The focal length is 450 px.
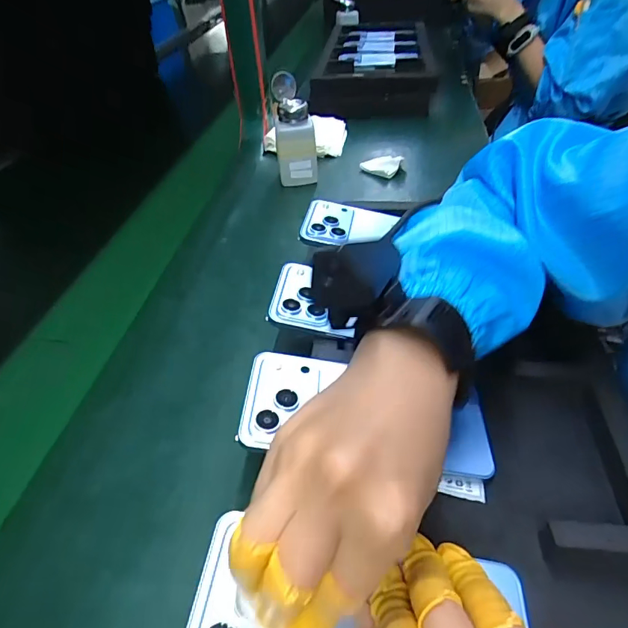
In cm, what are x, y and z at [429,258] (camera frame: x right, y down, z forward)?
(6.6, -3.2, 25.5)

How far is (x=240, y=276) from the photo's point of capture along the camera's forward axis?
1.566 ft

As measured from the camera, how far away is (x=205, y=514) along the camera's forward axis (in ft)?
0.95

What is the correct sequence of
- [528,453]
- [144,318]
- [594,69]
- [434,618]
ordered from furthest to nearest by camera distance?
[594,69] → [144,318] → [528,453] → [434,618]

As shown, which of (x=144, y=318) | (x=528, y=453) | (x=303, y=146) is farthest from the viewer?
(x=303, y=146)

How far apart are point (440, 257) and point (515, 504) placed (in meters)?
0.16

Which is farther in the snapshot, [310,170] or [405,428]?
[310,170]

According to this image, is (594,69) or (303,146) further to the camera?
(594,69)

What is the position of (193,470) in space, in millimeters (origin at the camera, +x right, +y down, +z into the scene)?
(-84, 109, 312)

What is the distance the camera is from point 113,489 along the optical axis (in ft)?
1.01

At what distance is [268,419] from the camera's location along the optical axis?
285mm

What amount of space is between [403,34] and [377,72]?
21.3 cm

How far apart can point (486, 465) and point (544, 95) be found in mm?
767

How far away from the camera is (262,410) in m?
0.29

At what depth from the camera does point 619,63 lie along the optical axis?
0.70 m

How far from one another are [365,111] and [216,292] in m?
0.50

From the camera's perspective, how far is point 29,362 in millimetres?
417

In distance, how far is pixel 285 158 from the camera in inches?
23.12

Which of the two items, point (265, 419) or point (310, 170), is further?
point (310, 170)

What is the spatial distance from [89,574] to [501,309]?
29.1 centimetres

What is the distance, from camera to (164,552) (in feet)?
0.91

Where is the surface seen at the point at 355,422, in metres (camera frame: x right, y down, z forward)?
(0.017, 0.045, 0.183)

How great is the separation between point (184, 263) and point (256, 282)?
82 millimetres
